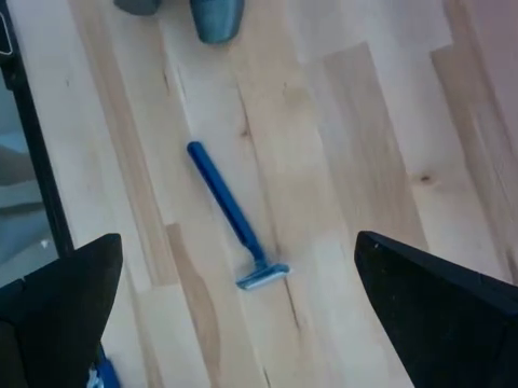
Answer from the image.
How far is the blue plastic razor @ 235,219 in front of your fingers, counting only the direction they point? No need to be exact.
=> 5 in or so.
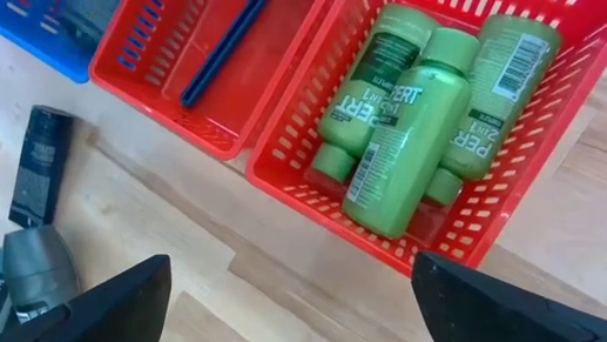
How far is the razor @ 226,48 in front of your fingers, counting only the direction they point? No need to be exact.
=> 7 in or so.
